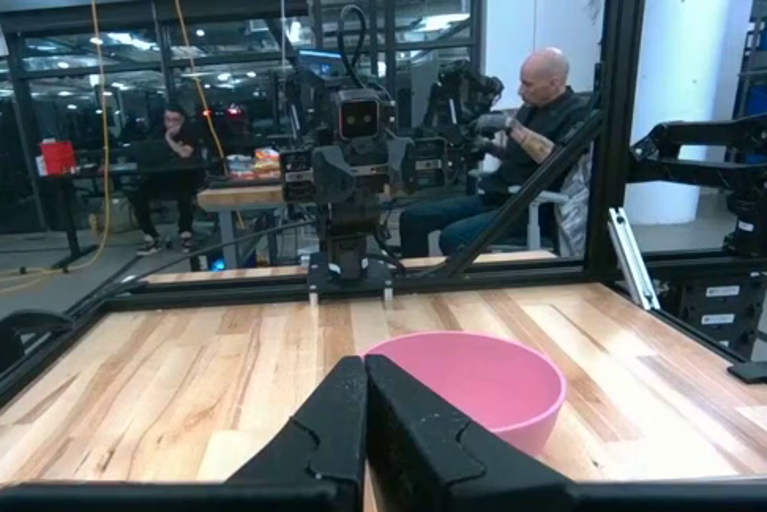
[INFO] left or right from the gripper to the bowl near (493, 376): right
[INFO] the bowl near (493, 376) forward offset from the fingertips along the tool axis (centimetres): 26.4
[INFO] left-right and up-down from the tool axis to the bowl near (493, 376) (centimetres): right: 12.6, down: 15.0
